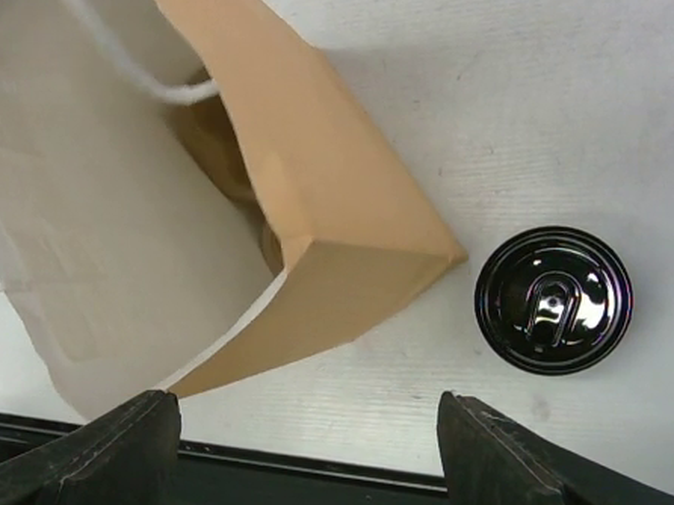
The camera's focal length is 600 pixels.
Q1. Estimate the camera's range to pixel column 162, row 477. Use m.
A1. Looks like 0.125 metres.

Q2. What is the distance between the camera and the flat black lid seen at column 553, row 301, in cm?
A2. 36.7 centimetres.

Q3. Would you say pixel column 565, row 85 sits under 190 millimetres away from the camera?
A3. No.

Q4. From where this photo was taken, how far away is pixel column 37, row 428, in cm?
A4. About 57.6 centimetres from the camera.

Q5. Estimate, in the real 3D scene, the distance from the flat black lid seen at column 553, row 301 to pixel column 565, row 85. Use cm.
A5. Straight line: 15.1 centimetres.

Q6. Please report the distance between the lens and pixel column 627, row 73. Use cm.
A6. Estimated at 40.0 centimetres.

